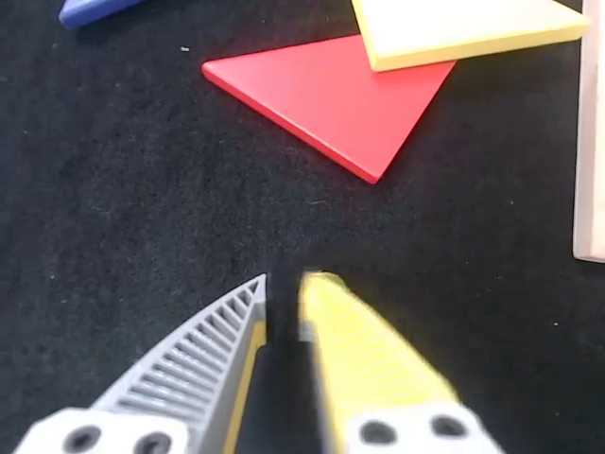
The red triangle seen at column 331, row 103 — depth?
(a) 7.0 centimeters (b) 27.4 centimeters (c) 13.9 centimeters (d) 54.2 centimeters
c
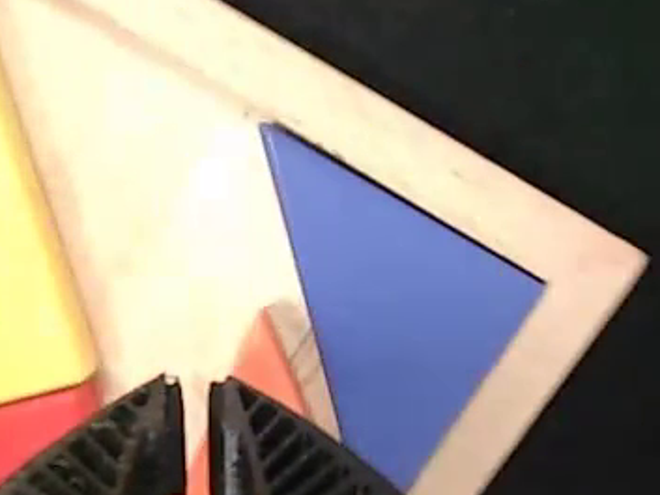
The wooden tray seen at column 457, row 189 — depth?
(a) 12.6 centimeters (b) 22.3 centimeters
a
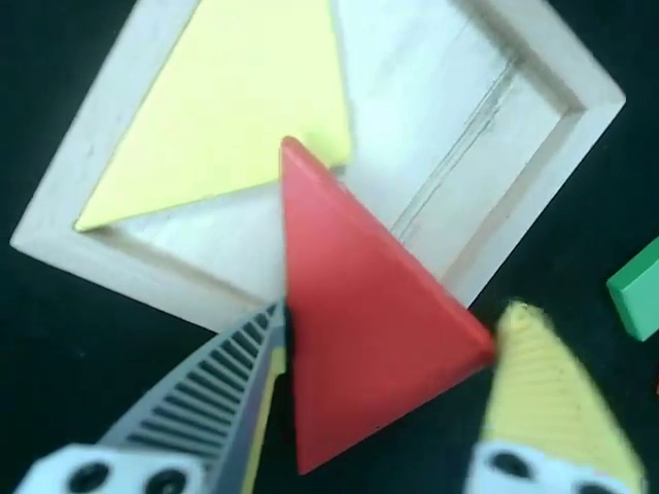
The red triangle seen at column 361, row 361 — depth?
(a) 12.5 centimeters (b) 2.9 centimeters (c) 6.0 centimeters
a
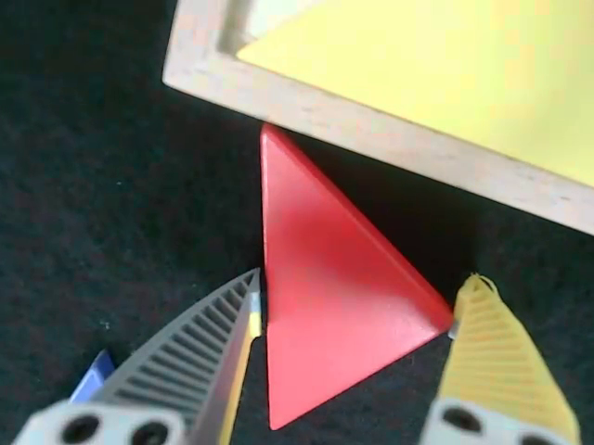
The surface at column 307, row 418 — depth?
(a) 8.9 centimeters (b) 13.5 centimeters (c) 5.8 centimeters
b
